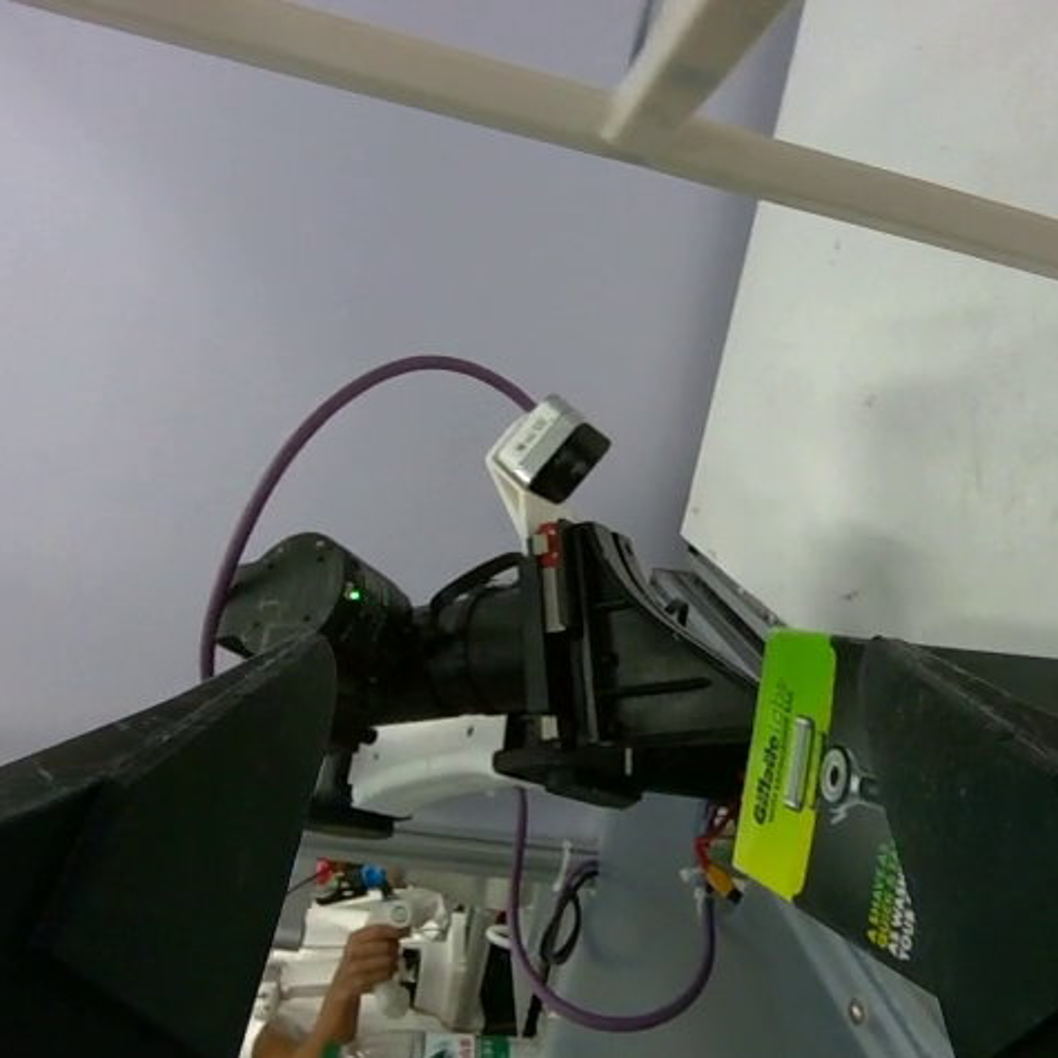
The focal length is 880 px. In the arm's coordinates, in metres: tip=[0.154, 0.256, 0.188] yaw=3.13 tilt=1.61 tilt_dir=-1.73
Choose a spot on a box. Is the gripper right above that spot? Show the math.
Box: at (798, 765)
Where the gripper would land: right of the image
Gap right in the image ≈ -0.139 m
Gap up in the image ≈ 0.085 m
Image right, in the arm's axes = (cos(yaw), sin(yaw)) = (cos(3.13), sin(3.13)) = (-1.000, 0.012)
Image up, in the arm's axes = (-sin(yaw), cos(yaw)) = (-0.012, -1.000)
Move = gap right × image right + gap up × image up = -0.139 × (-1.000, 0.012) + 0.085 × (-0.012, -1.000) = (0.138, -0.087) m
Target = tip + move = (0.154, 0.256) + (0.138, -0.087) = (0.292, 0.169) m
Length of the move = √(0.138² + (-0.087)²) = 0.163 m
Lined up (within 0.02 m)? 0.163 ≥ 0.02, so no
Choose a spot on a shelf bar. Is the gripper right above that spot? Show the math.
Shelf bar: at (825, 174)
Where the gripper would land: right of the image
Gap right in the image ≈ 0.050 m, after correcting for the viewing angle (in raw pixels, the point is left of the landing spot)
Gap up in the image ≈ 0.123 m
Image right, in the arm's axes = (cos(yaw), sin(yaw)) = (cos(3.13), sin(3.13)) = (-1.000, 0.012)
Image up, in the arm's axes = (-sin(yaw), cos(yaw)) = (-0.012, -1.000)
Move = gap right × image right + gap up × image up = 0.050 × (-1.000, 0.012) + 0.123 × (-0.012, -1.000) = (-0.051, -0.122) m
Target = tip + move = (0.154, 0.256) + (-0.051, -0.122) = (0.103, 0.134) m
Length of the move = √((-0.051)² + (-0.122)²) = 0.132 m
Lined up (within 0.02 m)? 0.132 ≥ 0.02, so no
